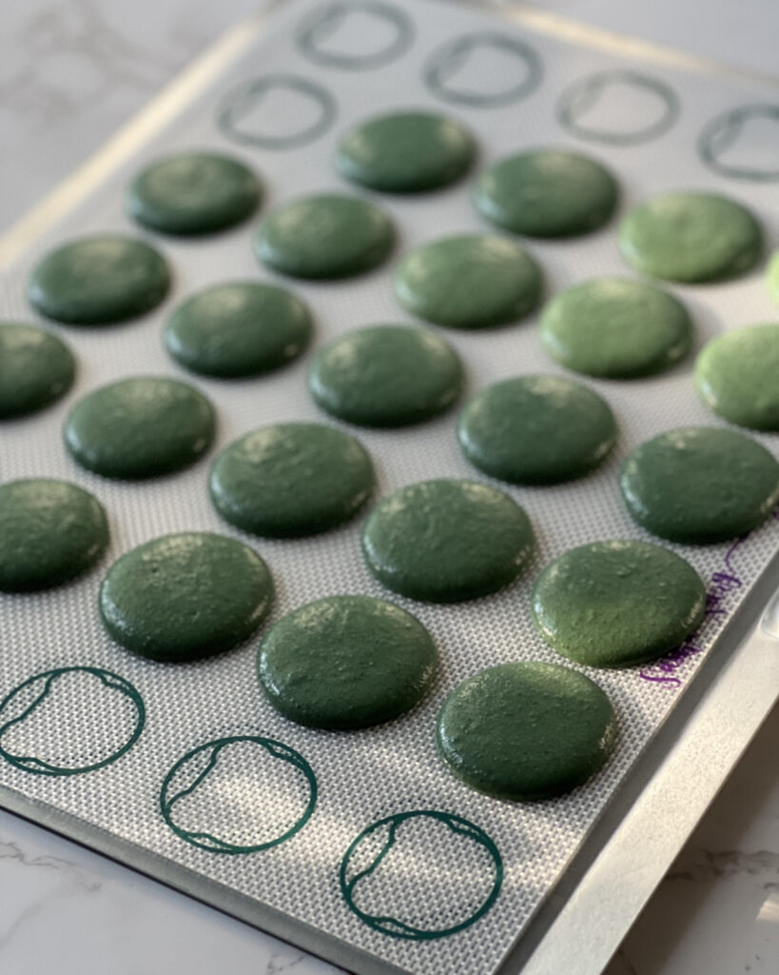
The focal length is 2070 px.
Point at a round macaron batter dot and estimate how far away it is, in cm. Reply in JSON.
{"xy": [346, 662], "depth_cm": 48.7}
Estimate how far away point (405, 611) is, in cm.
50.2
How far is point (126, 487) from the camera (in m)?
0.542
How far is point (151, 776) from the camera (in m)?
0.472
